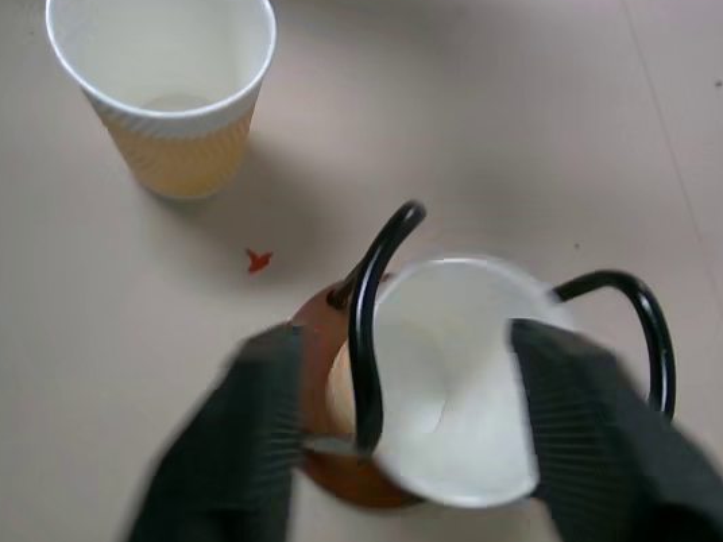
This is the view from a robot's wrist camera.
In this picture, how far from the camera is the spot at pixel <389, 73>? Measure in m. The camera depth at the spot at pixel <389, 73> is 0.30 metres.
In this picture, how far from the camera is the spot at pixel <474, 12>? Measure in m. The camera depth at the spot at pixel <474, 12> is 0.34 metres.
In this picture, how far from the camera is the spot at pixel <572, 393>? Measure in m. The camera depth at the spot at pixel <572, 393> is 0.08 metres.
In this picture, how far from the camera is the spot at pixel <656, 39>? Measure in m. The camera depth at the spot at pixel <656, 39> is 0.38 metres.
